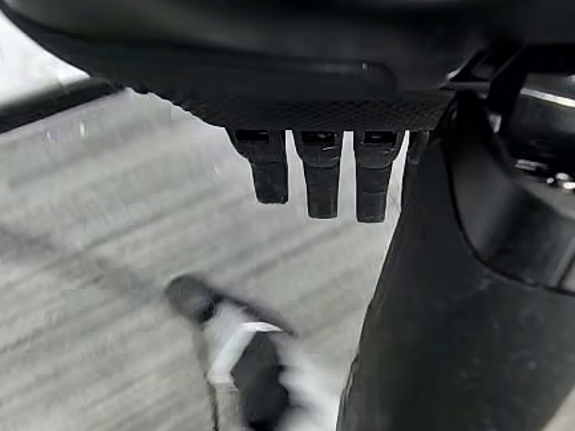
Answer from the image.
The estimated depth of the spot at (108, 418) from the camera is 62 cm.
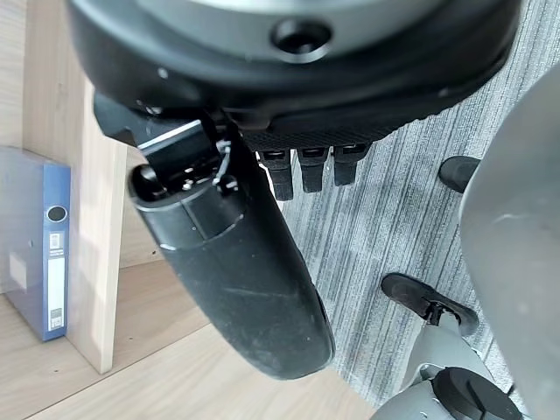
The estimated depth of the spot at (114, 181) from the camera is 35 cm.
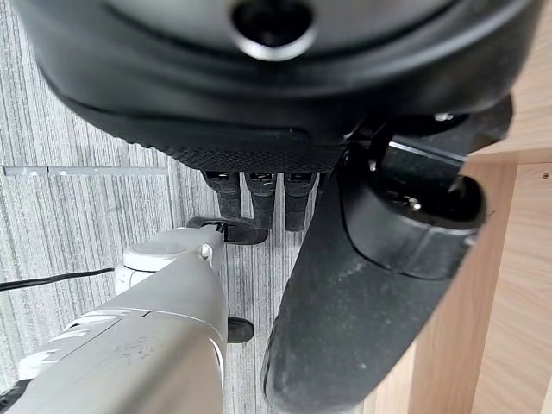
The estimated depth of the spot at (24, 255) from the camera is 58 cm.
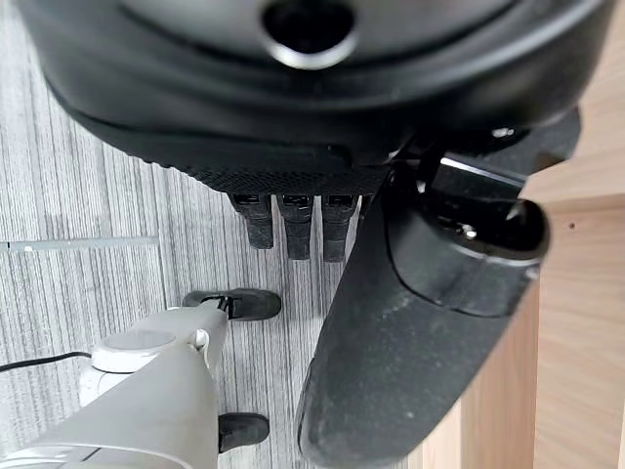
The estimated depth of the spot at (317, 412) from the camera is 8 cm.
